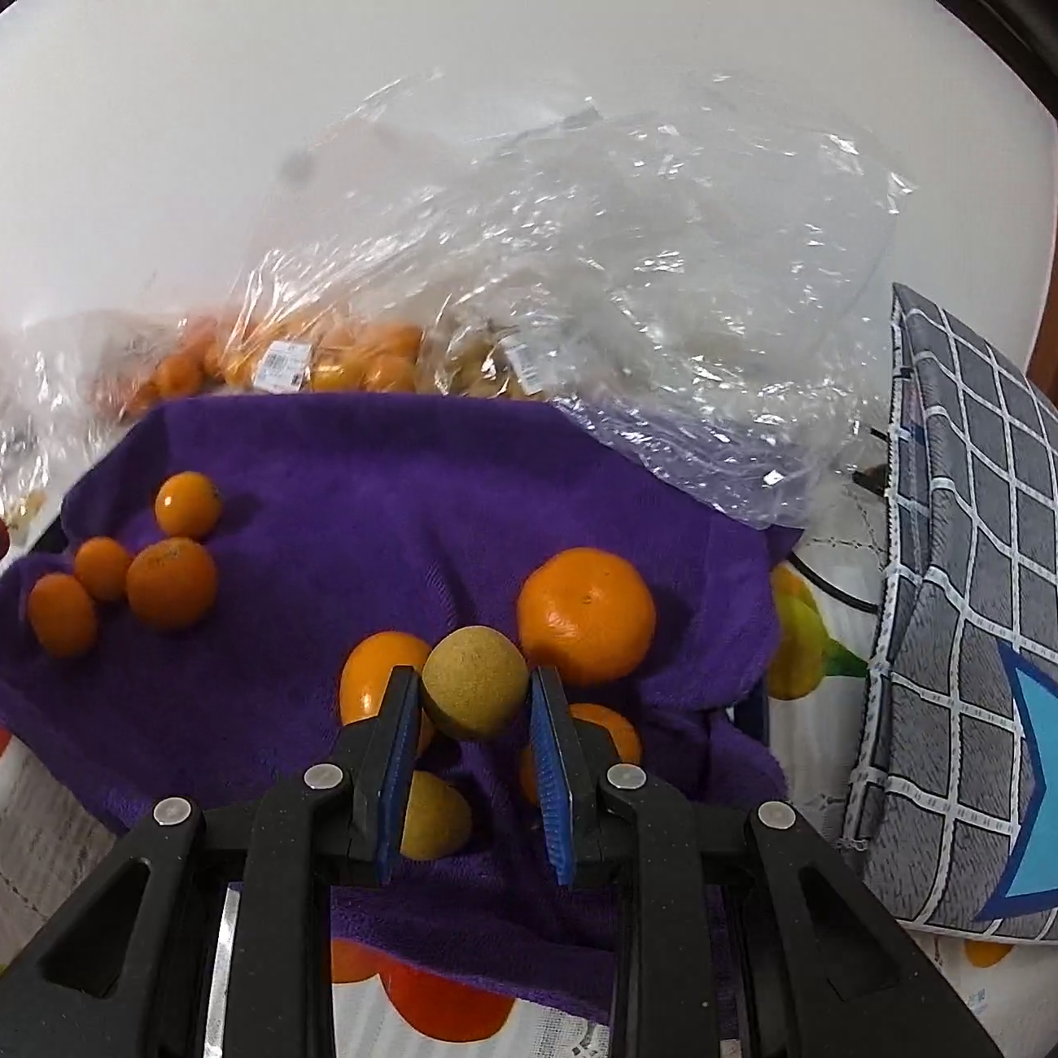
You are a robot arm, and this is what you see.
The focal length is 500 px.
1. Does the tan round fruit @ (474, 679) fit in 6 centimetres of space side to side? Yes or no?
yes
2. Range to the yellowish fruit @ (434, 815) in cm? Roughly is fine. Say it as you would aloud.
twelve centimetres
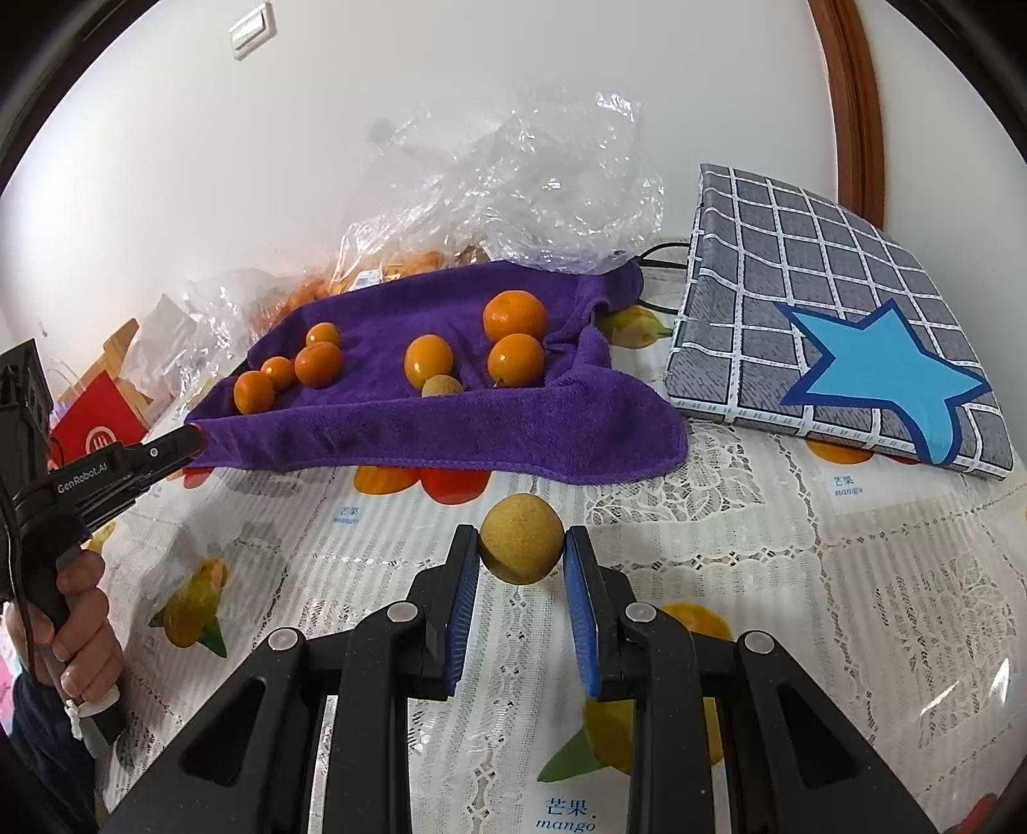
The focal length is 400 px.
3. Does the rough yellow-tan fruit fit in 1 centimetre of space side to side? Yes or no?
no
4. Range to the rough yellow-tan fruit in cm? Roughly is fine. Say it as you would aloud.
eleven centimetres
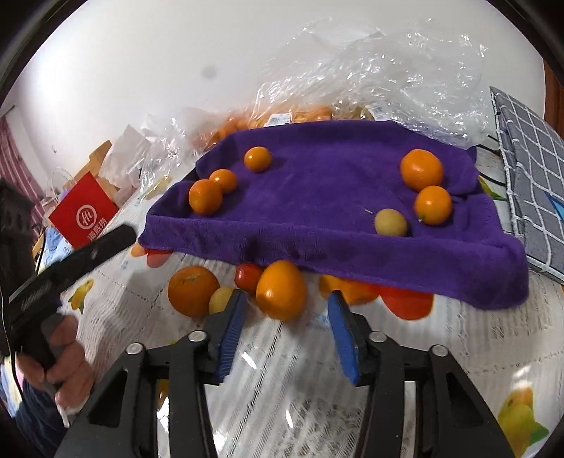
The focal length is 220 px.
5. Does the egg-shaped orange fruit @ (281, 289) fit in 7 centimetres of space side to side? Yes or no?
yes
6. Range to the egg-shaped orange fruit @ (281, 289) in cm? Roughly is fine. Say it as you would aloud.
thirteen centimetres
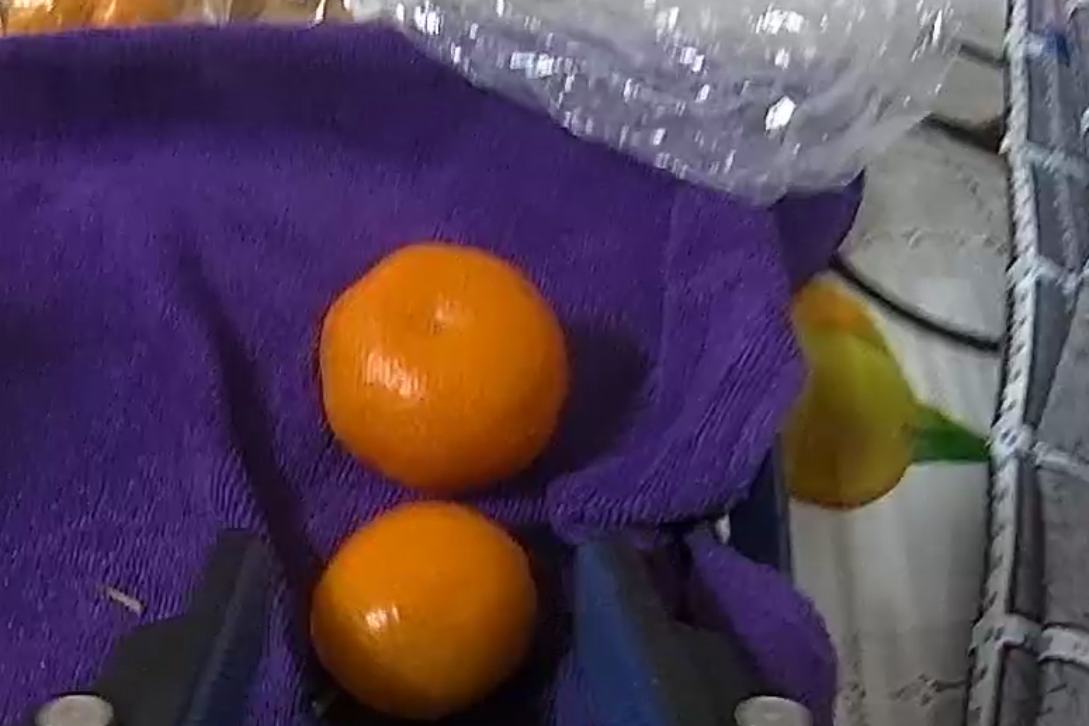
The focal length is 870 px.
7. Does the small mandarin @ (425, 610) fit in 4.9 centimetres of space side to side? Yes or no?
yes
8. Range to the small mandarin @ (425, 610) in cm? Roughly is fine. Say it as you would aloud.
eleven centimetres
